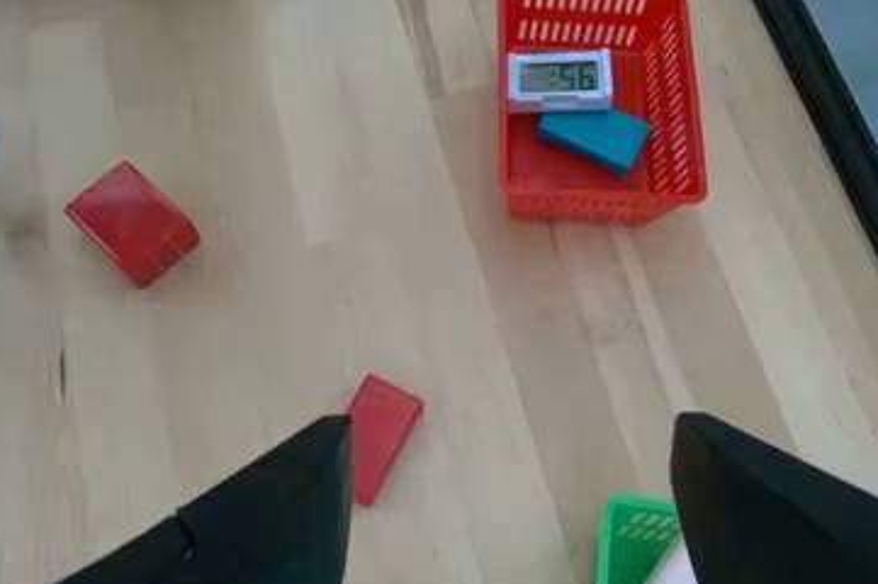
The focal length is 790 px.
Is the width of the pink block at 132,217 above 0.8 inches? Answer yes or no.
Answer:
Yes
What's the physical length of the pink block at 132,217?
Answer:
2.5 inches
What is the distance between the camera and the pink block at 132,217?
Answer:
17.0 inches
